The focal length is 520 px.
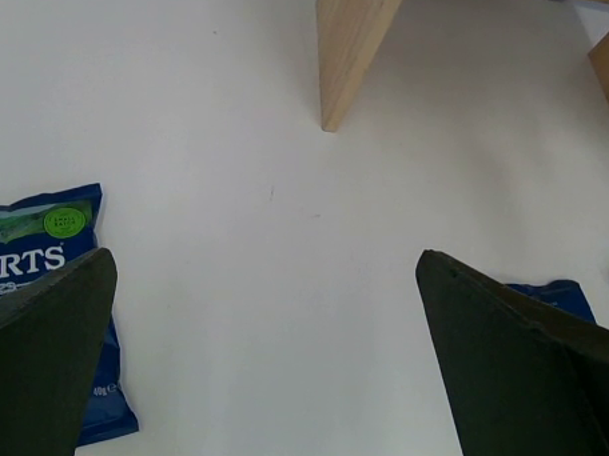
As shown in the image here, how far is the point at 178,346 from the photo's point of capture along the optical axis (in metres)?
0.397

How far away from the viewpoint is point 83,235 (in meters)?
0.387

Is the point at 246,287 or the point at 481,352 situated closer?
the point at 481,352

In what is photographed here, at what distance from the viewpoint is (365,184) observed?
51.2 centimetres

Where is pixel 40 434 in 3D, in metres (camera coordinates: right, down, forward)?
(-0.052, 0.041, 0.101)

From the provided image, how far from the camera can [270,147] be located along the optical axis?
0.504 metres

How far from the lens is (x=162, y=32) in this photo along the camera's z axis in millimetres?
538

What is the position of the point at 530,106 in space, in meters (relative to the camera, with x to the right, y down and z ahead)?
(0.272, -0.148, 0.631)

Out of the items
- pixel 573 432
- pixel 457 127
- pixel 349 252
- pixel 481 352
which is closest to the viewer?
pixel 573 432

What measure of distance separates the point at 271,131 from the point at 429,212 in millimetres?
175

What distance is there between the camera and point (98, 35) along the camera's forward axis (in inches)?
20.25

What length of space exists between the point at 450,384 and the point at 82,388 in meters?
0.089

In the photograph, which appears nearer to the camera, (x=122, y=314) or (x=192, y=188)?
(x=122, y=314)

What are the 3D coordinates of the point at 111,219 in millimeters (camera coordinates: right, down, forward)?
(-162, -7, 428)

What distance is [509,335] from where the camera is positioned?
100 millimetres

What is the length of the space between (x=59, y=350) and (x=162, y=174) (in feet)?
1.204

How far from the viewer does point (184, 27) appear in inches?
21.62

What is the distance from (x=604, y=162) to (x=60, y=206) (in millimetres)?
585

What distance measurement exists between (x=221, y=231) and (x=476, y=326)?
353 mm

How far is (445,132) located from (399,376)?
277 millimetres

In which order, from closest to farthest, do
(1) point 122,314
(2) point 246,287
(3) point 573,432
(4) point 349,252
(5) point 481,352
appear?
(3) point 573,432
(5) point 481,352
(1) point 122,314
(2) point 246,287
(4) point 349,252

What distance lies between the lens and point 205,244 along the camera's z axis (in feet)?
1.445
